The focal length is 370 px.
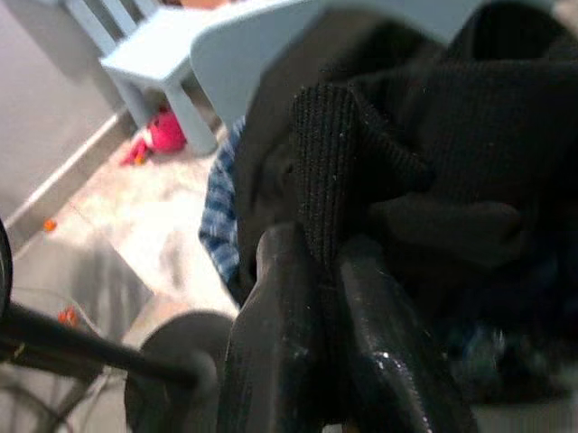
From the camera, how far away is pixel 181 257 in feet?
3.08

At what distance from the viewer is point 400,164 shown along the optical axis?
0.10 metres

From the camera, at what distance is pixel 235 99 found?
384 mm

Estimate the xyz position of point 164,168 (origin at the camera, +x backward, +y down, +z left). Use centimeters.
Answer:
(-109.9, -14.3, 37.8)

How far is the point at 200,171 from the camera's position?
1071 millimetres

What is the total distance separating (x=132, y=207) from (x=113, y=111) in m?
0.32

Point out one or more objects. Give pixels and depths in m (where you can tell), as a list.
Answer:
- black garment [361, 135]
- blue checked cloth [219, 217]: 0.247 m

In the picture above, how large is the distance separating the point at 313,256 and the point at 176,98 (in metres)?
0.97

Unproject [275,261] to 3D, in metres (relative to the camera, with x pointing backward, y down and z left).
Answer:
(-0.075, 0.009, 0.003)

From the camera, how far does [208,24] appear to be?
0.34 meters

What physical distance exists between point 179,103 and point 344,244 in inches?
38.31

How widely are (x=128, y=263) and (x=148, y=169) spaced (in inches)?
12.12

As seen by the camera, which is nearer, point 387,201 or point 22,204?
point 387,201

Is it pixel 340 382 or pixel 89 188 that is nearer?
pixel 340 382

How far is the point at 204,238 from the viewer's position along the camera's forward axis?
247 millimetres

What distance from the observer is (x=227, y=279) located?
22.7cm

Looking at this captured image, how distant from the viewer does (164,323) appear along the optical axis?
84.4cm

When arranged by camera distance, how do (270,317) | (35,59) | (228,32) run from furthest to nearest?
(35,59)
(228,32)
(270,317)
